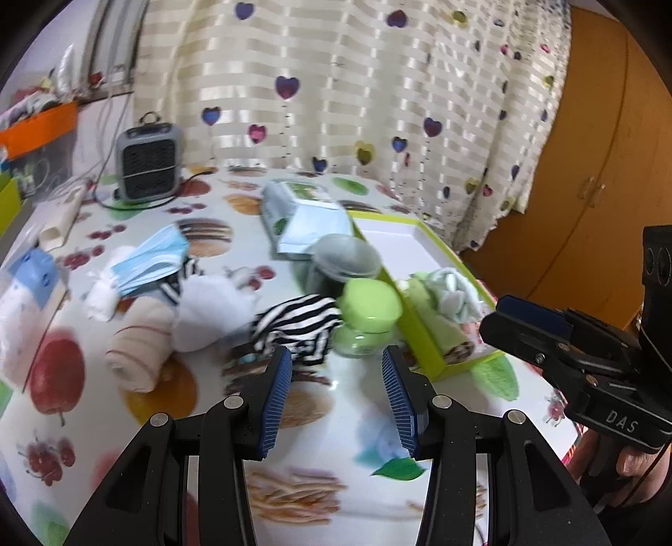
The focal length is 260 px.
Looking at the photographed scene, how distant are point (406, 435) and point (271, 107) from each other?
2.210ft

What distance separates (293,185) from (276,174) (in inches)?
9.65

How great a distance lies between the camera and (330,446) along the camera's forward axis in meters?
0.17

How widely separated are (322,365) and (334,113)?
23.80 inches

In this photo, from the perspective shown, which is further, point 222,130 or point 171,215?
point 222,130

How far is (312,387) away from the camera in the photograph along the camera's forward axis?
0.668ft

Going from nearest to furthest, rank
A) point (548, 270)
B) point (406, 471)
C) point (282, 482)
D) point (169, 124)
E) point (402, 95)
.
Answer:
point (282, 482), point (406, 471), point (169, 124), point (402, 95), point (548, 270)

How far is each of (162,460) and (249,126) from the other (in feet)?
2.10

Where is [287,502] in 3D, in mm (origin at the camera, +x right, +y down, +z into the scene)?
(-32, 146, 126)

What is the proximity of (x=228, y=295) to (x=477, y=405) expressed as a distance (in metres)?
0.26

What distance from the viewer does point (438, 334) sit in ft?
0.78

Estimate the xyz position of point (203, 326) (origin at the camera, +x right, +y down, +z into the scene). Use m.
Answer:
(-0.099, 0.031, 0.177)

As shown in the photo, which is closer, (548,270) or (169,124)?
(169,124)

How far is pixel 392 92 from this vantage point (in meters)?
0.53

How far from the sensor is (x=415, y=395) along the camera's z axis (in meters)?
0.08

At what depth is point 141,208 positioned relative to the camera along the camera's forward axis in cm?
32.6

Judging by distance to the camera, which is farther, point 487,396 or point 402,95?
point 402,95

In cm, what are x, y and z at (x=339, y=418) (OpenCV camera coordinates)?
(0.3, 10.7, 18.7)

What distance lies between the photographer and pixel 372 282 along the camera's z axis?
0.747 feet

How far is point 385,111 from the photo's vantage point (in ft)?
1.87

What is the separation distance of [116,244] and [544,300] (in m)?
1.23

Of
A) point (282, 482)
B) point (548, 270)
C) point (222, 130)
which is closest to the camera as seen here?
point (282, 482)

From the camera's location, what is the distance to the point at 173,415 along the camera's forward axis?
0.487 feet
